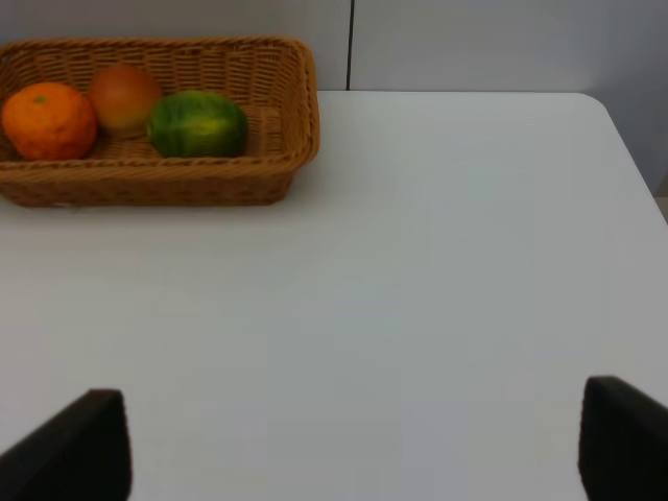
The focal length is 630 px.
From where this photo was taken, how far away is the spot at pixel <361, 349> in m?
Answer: The photo places the spot at pixel <361, 349> at a depth of 0.445 m.
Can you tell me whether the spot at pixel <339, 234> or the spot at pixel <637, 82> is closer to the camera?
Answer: Of the spot at pixel <339, 234> and the spot at pixel <637, 82>, nearest the camera position is the spot at pixel <339, 234>.
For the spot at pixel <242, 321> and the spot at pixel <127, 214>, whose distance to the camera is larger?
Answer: Ranking the spot at pixel <242, 321> and the spot at pixel <127, 214> by depth, the farther comes out as the spot at pixel <127, 214>.
